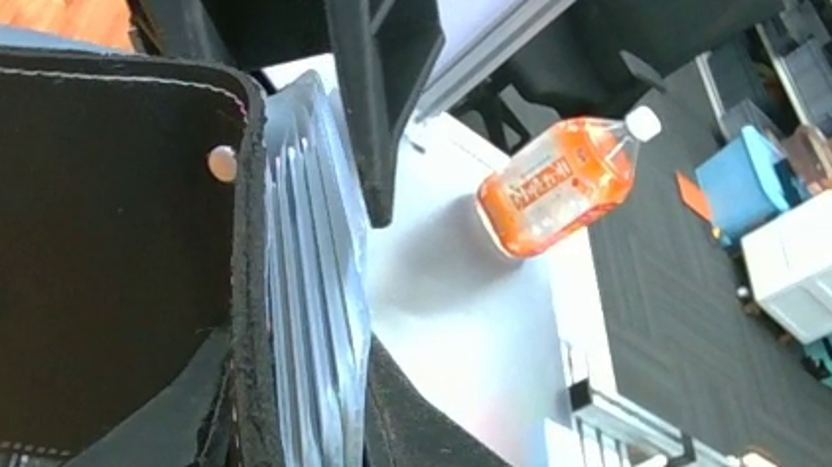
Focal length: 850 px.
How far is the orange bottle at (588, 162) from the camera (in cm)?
85.4
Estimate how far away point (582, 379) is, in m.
0.866
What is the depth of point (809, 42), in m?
4.612
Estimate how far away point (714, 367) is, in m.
3.137
